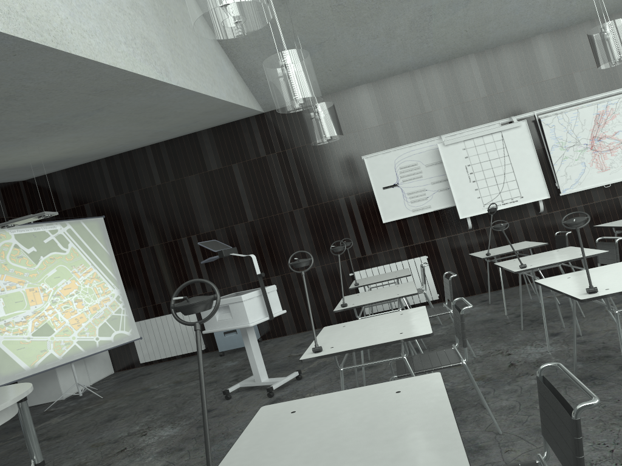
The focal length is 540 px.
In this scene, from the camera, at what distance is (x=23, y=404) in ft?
12.0

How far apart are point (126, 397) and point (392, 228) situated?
4086 millimetres

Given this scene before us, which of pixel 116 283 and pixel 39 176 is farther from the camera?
pixel 39 176

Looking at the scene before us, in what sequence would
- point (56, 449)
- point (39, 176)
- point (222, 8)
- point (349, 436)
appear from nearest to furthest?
1. point (349, 436)
2. point (222, 8)
3. point (56, 449)
4. point (39, 176)

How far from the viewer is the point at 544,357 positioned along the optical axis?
400 centimetres

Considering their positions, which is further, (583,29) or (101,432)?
(583,29)

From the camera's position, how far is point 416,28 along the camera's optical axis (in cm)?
678

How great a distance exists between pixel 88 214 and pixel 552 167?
22.3 feet

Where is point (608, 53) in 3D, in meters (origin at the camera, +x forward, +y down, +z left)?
(5.18, -1.73, -2.86)

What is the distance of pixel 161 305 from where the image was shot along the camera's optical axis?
26.9 ft

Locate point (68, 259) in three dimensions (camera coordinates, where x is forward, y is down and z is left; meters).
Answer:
(7.00, 0.34, 3.15)

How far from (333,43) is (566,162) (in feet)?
11.3

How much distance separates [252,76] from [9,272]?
3821 mm

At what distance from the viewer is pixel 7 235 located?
6.45 metres

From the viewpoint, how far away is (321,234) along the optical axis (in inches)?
307

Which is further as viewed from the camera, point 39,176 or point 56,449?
point 39,176

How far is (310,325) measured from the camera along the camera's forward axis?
7865 mm

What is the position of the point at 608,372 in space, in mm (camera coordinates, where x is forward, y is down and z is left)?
(3403, 881, -1879)

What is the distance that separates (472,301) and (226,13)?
567 cm

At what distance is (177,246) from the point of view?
26.7 ft

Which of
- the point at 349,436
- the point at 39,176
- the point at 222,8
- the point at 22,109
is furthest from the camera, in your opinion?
the point at 39,176

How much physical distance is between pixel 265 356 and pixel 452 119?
4.11 m

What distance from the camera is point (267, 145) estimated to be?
7911mm
